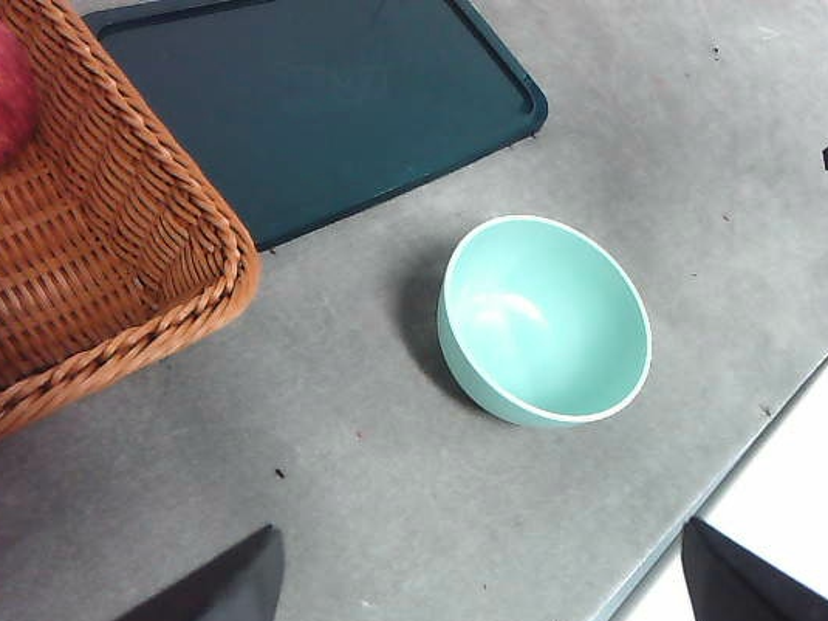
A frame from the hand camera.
(1) What horizontal-and-vertical displacement aligns the gripper with the red apple, in centimetres? Write numbers in words.
Solution: left: nineteen centimetres and up: eight centimetres
(2) how far do the fingers have to go forward to get to the red apple
Give it in centimetres. Write numbers in words.
Solution: twenty centimetres
(3) The bowl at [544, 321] left of the gripper?
Solution: nope
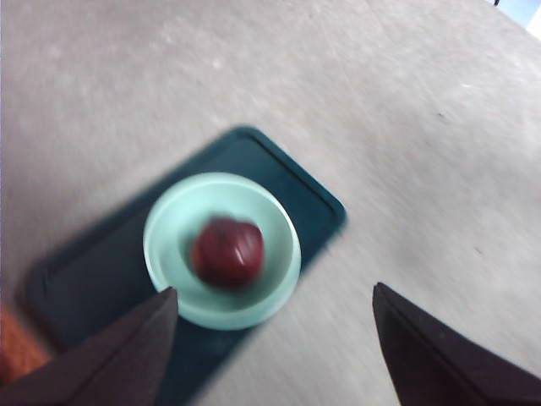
(4) how far do the fingers have to go forward to get to the bowl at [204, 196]
Give it in centimetres. Write numbers in words.
Solution: twenty-one centimetres
(5) The bowl left of the gripper?
Solution: yep
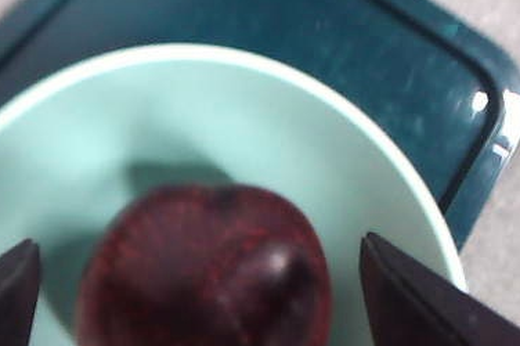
(6) how far do the fingers have to go forward to get to the bowl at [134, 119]
Give it in centimetres. Write numbers in words.
Solution: five centimetres
(7) The bowl left of the gripper?
Solution: yep
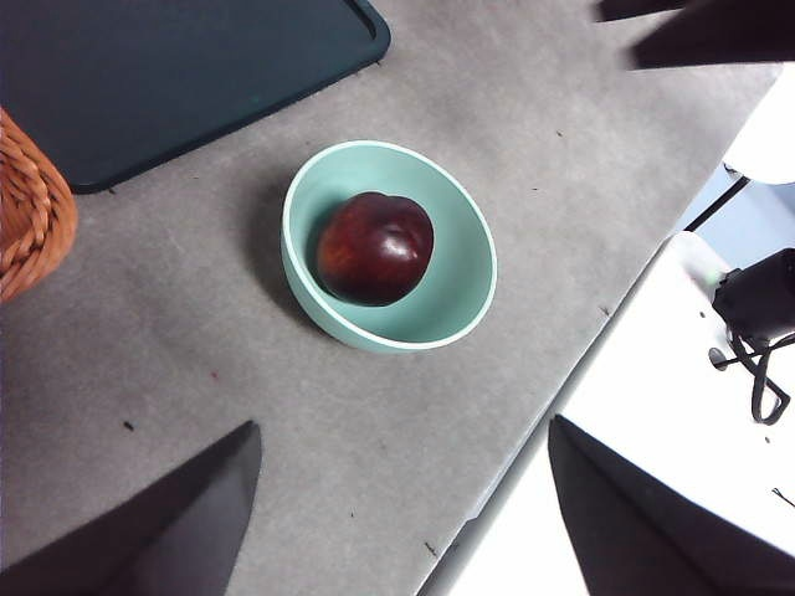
(8) how far do the fingers have to go forward to get to the bowl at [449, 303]
Give it in centimetres. Write numbers in words.
Solution: twenty centimetres
(9) The red apple left of the gripper?
Solution: yep
